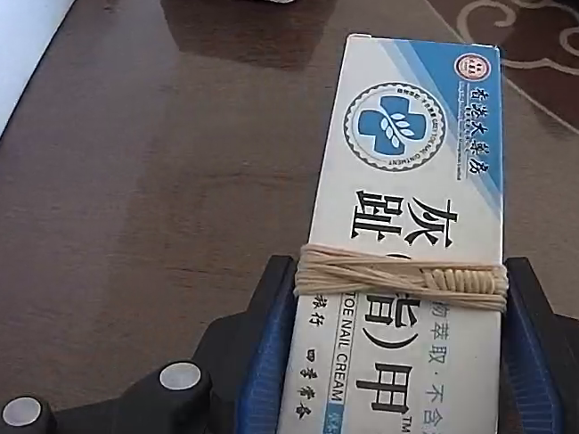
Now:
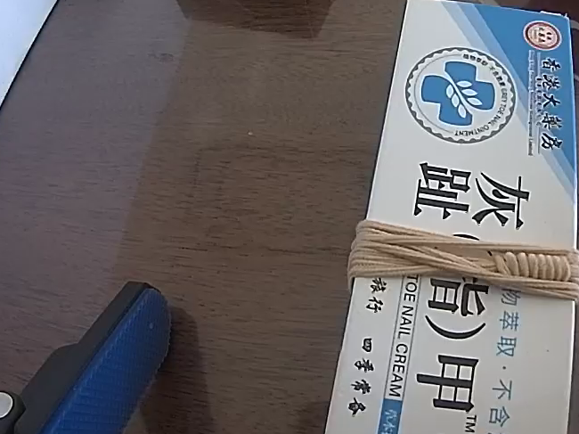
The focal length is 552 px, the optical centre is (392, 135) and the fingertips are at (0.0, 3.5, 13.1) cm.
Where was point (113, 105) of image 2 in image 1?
[113, 133]
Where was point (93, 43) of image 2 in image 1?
[92, 72]
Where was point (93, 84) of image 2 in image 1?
[93, 112]
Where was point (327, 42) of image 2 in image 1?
[316, 78]
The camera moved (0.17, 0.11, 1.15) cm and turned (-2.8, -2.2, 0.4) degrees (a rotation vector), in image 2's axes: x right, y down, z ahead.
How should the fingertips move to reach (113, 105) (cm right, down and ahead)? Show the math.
Same point in image 1: (113, 133)
Lens distortion: noticeable, but triangulation still works here
With the camera's turn undone = (113, 133) rotated by (2.8, 2.2, -0.4) degrees = (139, 108)
Parallax in x = 139 − 113 = 26 px
Pixels from centre = 139 − 392 = -253 px
Depth = (focal length × move right − pixels from centre × move ahead) / parallax = (552 × 0.17 − (-253) × 1.15) / 26 = (93.84 − (-290.95)) / 26 = 384.79 / 26 = 14.8 cm
Right of the camera ≈ -8.2 cm
Down from the camera ≈ -0.9 cm
Offset = (right, down, depth) − fingertips = (-8.2, -0.9, 14.8) − (0.0, 3.5, 13.1) = (-8.2, -4.4, 1.7) cm
Would closing now pinch that exact spot? no
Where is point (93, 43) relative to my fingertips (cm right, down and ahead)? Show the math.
Same point in image 1: (92, 72)
Lens distortion: noticeable, but triangulation still works here
With the camera's turn undone = (92, 72) rotated by (2.8, 2.2, -0.4) degrees = (117, 48)
Parallax in x = 117 − 93 = 24 px
Pixels from centre = 117 − 392 = -275 px
Depth = (focal length × move right − pixels from centre × move ahead) / parallax = (552 × 0.17 − (-275) × 1.15) / 24 = (93.84 − (-316.25)) / 24 = 410.09 / 24 = 17.1 cm
Right of the camera ≈ -10.5 cm
Down from the camera ≈ -3.2 cm
Offset = (right, down, depth) − fingertips = (-10.5, -3.2, 17.1) − (0.0, 3.5, 13.1) = (-10.5, -6.7, 4.0) cm
Would closing now pinch that exact spot? no
